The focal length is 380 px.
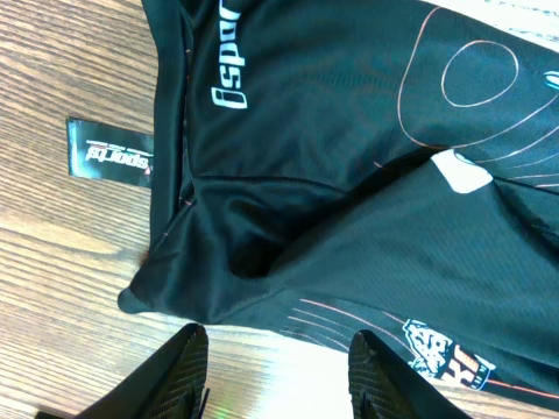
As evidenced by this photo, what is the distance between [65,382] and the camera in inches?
11.57

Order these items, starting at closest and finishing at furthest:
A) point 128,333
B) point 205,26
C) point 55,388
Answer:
point 205,26 → point 128,333 → point 55,388

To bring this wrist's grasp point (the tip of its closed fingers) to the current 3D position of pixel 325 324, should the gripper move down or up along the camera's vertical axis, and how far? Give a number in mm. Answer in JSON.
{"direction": "down", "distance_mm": 32}

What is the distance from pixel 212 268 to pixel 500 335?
15.2cm

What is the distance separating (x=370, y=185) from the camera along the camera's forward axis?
17.2 centimetres

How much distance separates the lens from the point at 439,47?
142 mm

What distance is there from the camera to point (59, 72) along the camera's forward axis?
0.174 meters

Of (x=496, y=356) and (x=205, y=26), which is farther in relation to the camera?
(x=496, y=356)

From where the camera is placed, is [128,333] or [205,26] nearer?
[205,26]

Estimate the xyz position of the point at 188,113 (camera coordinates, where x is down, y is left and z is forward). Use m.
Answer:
(-0.043, 0.041, 0.170)

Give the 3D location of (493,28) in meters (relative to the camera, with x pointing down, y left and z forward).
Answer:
(-0.068, -0.081, 0.141)

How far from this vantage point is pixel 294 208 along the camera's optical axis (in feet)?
0.604

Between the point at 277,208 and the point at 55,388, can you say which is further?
the point at 55,388

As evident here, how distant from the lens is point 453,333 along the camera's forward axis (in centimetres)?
19.6

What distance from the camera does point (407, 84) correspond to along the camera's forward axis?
148mm

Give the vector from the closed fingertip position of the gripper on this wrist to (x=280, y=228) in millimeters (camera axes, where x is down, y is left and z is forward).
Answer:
(-24, -1, 94)

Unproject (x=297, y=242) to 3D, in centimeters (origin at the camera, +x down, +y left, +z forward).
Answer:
(1.6, -0.9, 18.5)

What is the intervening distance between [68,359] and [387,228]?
0.254 meters

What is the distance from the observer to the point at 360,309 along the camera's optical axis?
0.677 feet

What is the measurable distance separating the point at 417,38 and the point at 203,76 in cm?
8.7

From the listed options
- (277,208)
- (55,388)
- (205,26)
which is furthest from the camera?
(55,388)

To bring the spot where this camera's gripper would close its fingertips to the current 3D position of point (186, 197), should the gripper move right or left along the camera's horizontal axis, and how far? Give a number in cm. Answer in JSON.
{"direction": "left", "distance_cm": 4.6}

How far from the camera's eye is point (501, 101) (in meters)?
0.145

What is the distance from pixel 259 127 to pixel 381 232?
0.240 feet

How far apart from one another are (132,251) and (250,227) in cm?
8.0

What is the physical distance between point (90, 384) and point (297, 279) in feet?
0.697

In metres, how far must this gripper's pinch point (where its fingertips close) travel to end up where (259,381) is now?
0.187
